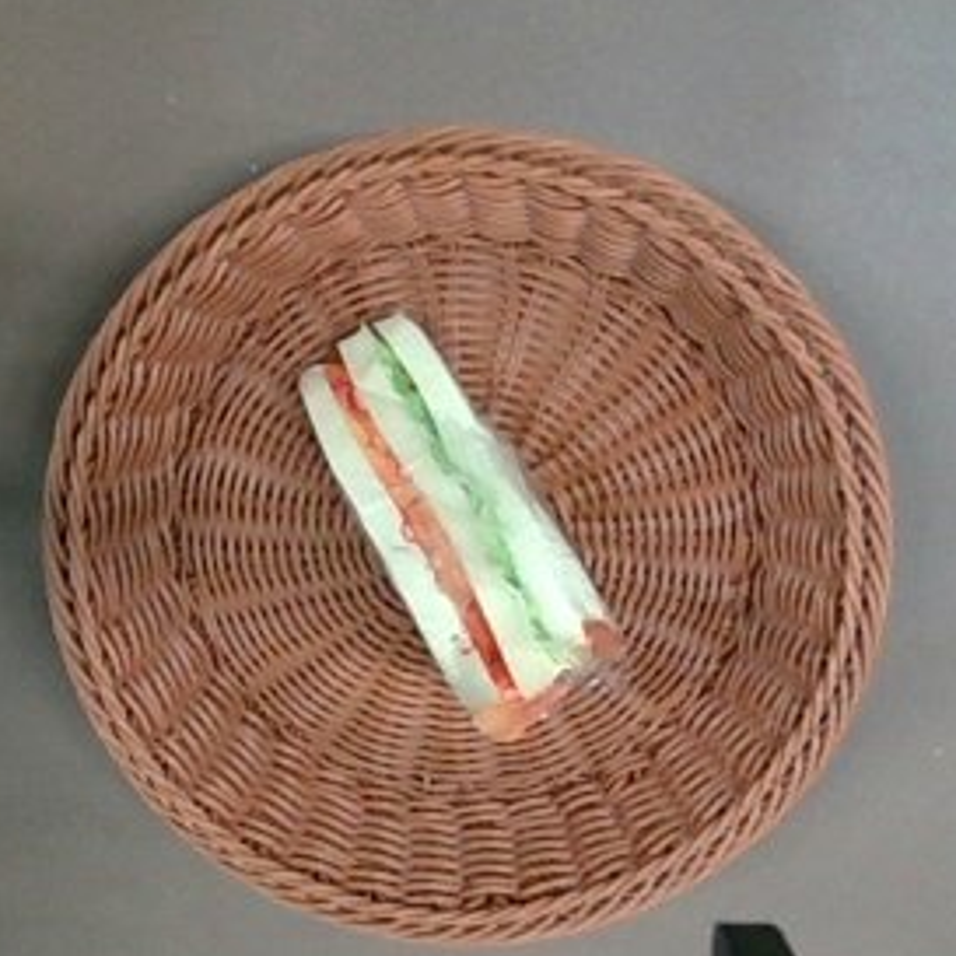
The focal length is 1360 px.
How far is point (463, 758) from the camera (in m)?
0.535
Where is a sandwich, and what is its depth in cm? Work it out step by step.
Pixel: (509, 614)
Edge pixels: (384, 565), (527, 483)
Apparent size = sqrt((527 - 384)**2 + (565 - 483)**2) = 165 px
Real size ~ 5.1 cm
Distance = focal length * real size / apparent size = 1360 * 5.1 / 165 = 42.0 cm
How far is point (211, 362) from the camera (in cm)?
49.8
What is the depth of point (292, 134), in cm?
49.2
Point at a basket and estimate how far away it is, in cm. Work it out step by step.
Pixel: (667, 376)
Edge pixels: (47, 535), (887, 535)
Apparent size = 887 - 47 = 840 px
Real size ~ 29.0 cm
Distance = focal length * real size / apparent size = 1360 * 29.0 / 840 = 47.0 cm
